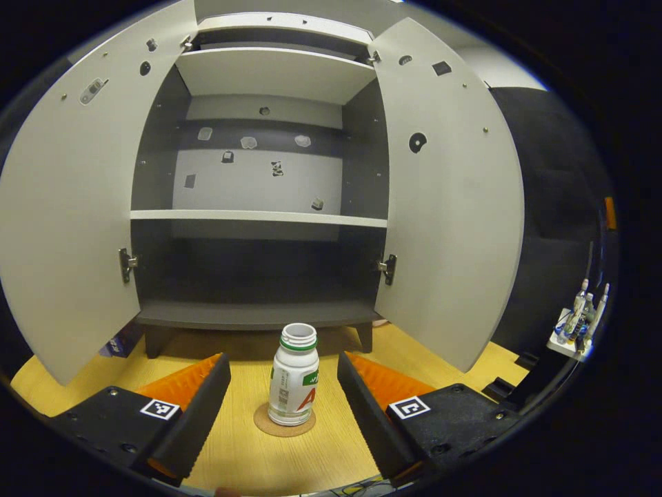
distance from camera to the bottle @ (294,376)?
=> 0.188 metres.
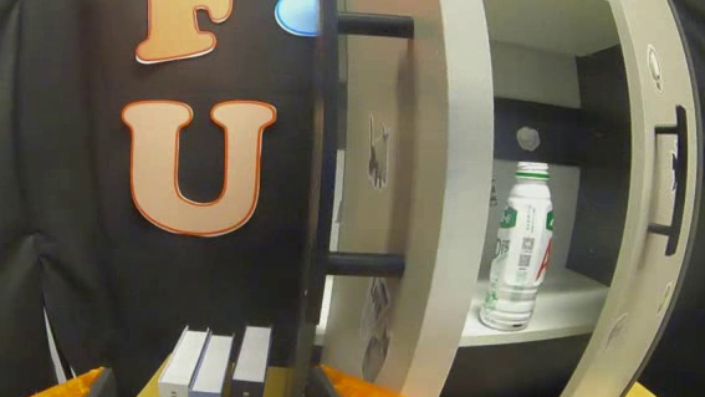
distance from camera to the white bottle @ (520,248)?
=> 0.398 metres.
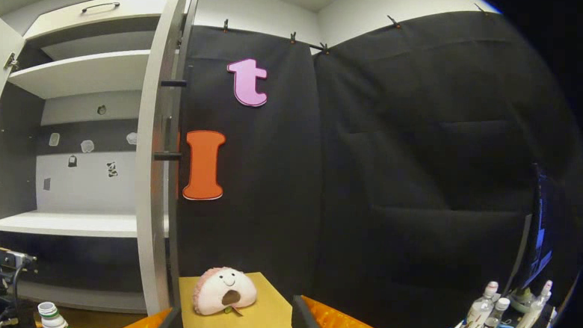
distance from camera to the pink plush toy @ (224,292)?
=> 0.607 metres.
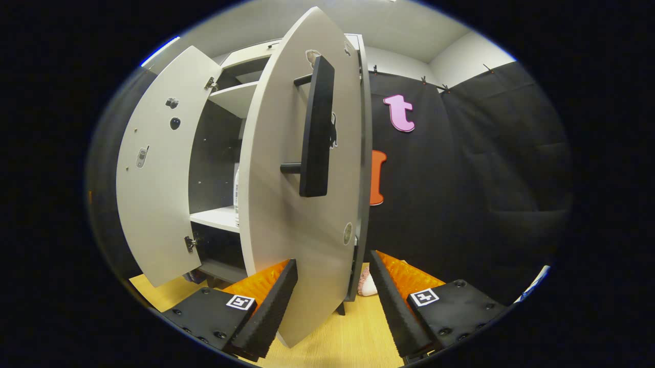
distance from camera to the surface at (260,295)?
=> 0.076 metres.
